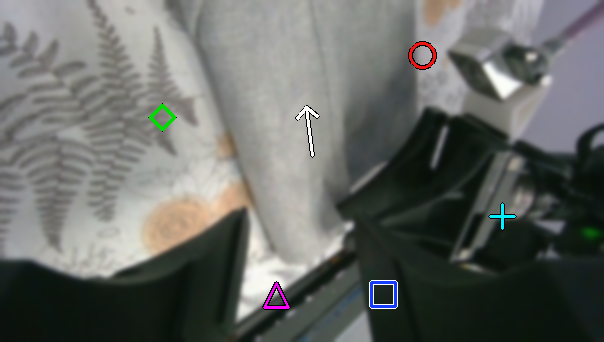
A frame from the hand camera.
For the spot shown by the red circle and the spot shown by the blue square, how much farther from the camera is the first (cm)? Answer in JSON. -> {"estimate_cm": 20.4}
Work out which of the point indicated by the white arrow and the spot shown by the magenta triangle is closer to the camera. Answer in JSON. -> {"estimate": "point indicated by the white arrow"}
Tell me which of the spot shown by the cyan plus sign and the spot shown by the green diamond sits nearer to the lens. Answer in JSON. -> {"estimate": "spot shown by the green diamond"}
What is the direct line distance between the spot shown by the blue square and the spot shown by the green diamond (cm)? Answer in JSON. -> {"estimate_cm": 12.7}
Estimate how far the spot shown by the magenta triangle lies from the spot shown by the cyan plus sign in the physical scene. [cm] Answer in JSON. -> {"estimate_cm": 19.4}
